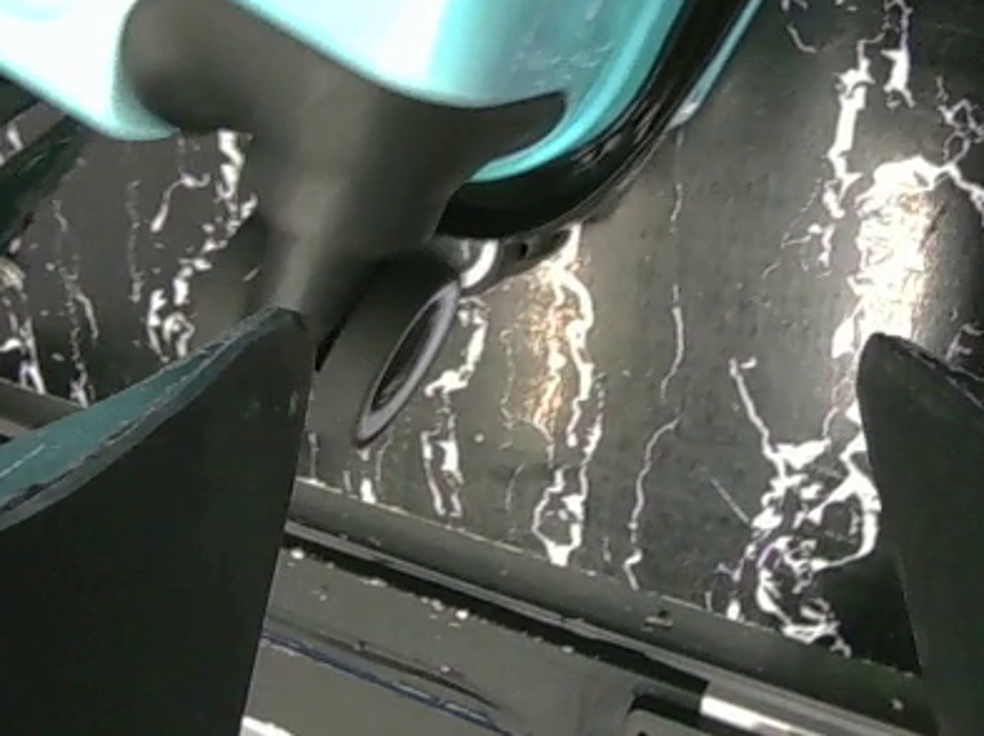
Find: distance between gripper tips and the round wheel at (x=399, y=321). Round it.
The round wheel at (x=399, y=321) is 4 in away.
